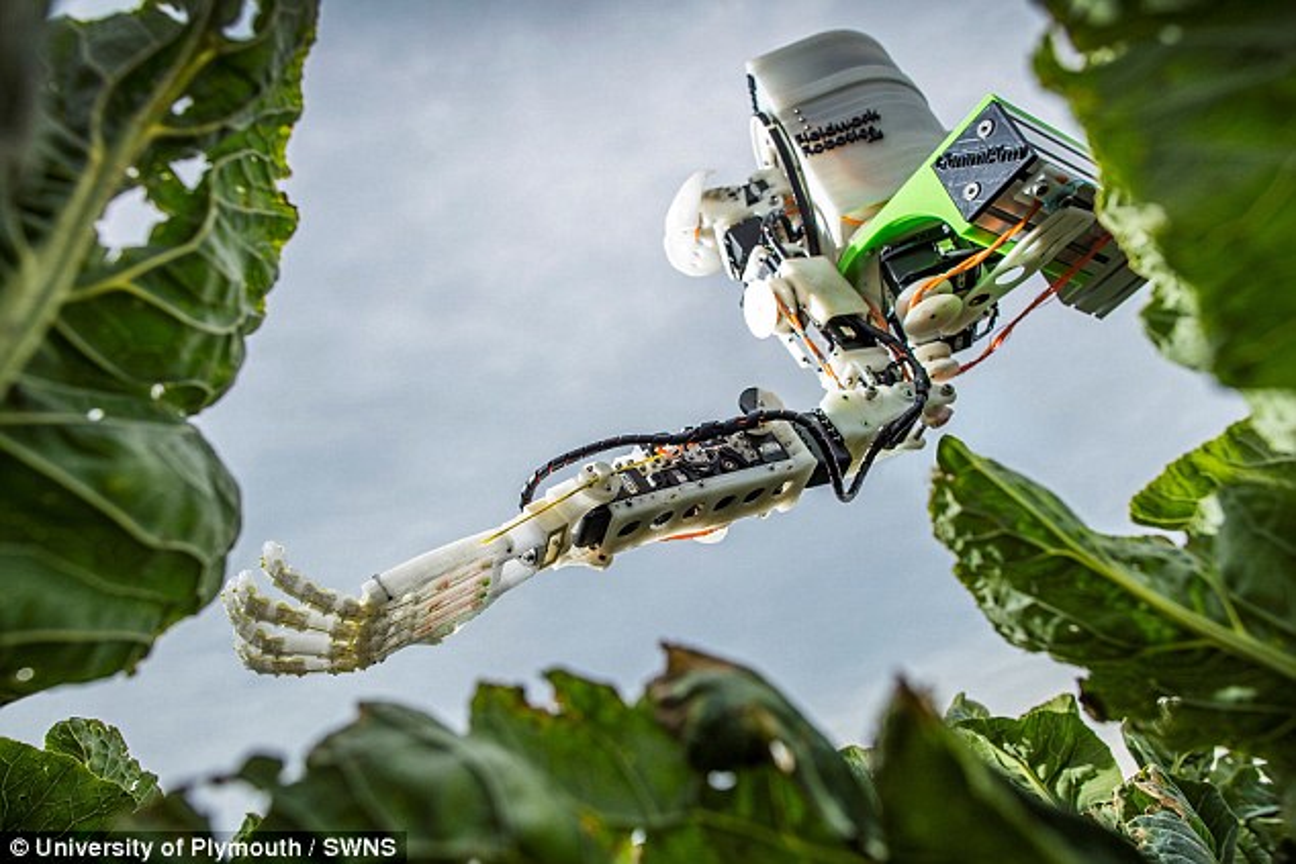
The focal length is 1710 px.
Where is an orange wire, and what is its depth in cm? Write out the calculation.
Pixel: (1039, 301)
Edges: (957, 374), (1111, 235)
Apparent size = √((1111 - 957)² + (374 - 235)²) = 207 px
Real size ≈ 16.4 cm
Distance from the camera = focal length · real size / apparent size = 1710 · 16.4 / 207 = 135.5 cm
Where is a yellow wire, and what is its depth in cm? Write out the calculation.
Pixel: (557, 501)
Edges: (483, 540), (655, 456)
Apparent size = √((655 - 483)² + (540 - 456)²) = 191 px
Real size ≈ 14.1 cm
Distance from the camera = focal length · real size / apparent size = 1710 · 14.1 / 191 = 126.2 cm
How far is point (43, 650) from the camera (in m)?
0.644
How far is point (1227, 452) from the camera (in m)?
0.690
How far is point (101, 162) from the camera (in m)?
0.641
